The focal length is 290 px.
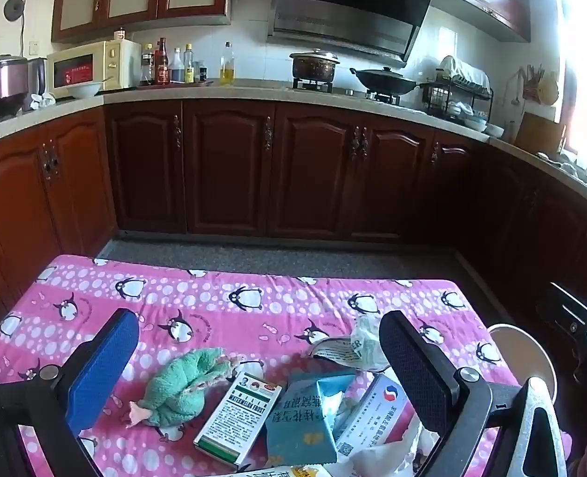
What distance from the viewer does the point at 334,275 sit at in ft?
4.604

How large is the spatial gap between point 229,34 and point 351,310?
1.671 metres

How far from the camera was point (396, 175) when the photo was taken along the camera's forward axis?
1.368 meters

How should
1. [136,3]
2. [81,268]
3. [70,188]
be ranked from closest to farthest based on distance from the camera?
[81,268] → [70,188] → [136,3]

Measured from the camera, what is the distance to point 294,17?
1.286 m

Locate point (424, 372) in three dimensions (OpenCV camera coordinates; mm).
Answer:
(43, 43, 79)

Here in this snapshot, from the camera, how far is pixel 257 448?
0.239 m

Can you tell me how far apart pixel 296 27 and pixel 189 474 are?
1.860m

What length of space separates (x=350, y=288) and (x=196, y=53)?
1.626 m

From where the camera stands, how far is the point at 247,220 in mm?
1412

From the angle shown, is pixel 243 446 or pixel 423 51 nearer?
pixel 243 446

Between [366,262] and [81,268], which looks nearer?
[81,268]

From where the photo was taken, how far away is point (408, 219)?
1.512m

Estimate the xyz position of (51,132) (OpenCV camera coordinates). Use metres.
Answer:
(-0.825, -0.376, 0.683)

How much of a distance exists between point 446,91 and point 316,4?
0.972 metres

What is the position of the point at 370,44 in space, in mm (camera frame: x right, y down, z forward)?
(512, -1189, 1441)

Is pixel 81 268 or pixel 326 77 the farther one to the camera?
pixel 326 77

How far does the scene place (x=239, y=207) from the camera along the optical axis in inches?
53.89

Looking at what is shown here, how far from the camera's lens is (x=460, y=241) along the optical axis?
159.7 centimetres

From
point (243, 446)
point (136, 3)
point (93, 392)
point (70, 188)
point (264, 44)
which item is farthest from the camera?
point (264, 44)

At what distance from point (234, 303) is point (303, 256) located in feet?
3.560

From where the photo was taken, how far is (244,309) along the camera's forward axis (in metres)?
0.417

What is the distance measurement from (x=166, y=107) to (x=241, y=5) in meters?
0.889
